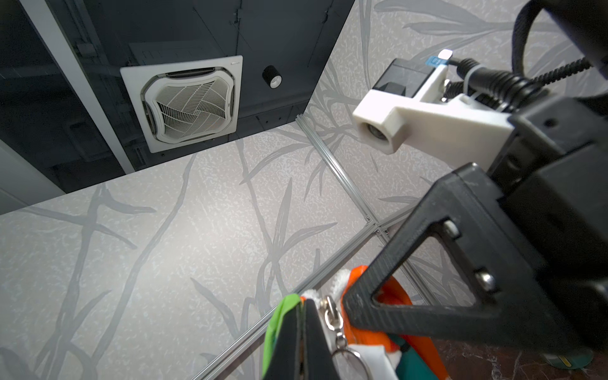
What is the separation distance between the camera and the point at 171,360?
0.502 m

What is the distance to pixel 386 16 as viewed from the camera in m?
0.593

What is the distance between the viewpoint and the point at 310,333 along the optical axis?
0.238 feet

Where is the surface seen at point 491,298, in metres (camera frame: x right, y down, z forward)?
(0.072, 0.039, 0.081)

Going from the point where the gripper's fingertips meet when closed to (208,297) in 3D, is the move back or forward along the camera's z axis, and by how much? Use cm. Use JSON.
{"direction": "forward", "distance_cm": 49.0}

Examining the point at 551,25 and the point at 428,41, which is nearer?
the point at 551,25

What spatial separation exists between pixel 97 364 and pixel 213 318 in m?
0.234

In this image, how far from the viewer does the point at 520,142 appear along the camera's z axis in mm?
74

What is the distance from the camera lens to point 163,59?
1690mm

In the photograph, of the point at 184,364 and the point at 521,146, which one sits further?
the point at 184,364

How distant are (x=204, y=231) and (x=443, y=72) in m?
0.678

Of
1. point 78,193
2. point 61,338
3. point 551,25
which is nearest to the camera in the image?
point 551,25

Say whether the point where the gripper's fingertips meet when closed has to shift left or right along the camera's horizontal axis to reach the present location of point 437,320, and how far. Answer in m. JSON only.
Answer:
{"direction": "right", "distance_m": 0.057}

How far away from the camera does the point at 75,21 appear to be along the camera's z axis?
1434mm

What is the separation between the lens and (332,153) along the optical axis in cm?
93.9

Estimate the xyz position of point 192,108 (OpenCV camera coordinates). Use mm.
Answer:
(-1072, -729, 2061)

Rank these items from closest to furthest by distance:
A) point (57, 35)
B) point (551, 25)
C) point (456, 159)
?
point (456, 159)
point (551, 25)
point (57, 35)

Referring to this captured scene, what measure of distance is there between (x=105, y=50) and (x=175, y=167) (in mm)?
1800

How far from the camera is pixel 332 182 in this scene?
919 mm

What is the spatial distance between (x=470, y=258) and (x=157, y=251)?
69.7 cm

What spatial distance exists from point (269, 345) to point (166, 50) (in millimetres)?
2286

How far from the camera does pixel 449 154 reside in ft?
0.409

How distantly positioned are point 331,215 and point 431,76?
2.434ft

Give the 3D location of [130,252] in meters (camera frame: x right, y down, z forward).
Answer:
(-0.455, 0.156, 0.561)

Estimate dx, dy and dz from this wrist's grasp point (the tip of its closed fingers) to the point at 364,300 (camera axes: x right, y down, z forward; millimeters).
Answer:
(32, 2, 14)

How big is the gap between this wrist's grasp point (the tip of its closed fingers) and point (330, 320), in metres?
0.020

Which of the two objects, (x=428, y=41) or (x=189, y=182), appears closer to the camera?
(x=428, y=41)
